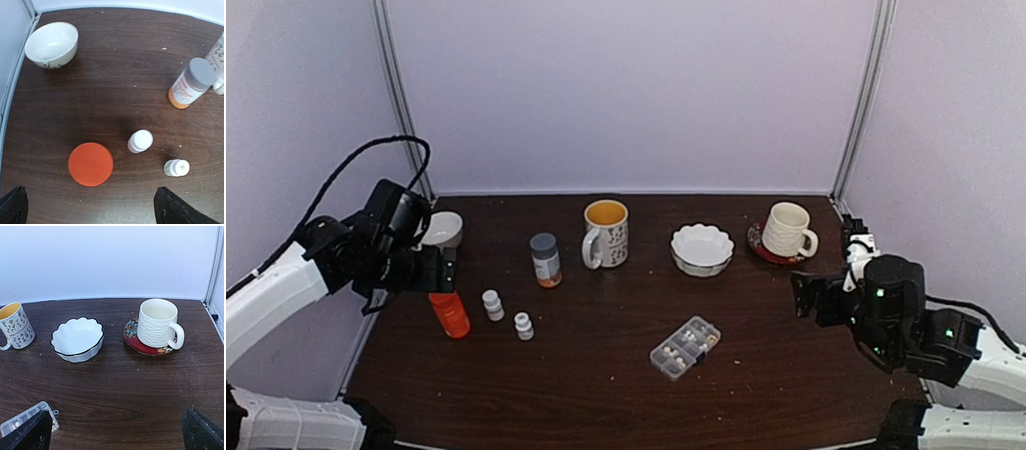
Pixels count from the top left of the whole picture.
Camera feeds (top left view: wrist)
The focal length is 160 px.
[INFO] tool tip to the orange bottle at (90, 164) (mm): 83
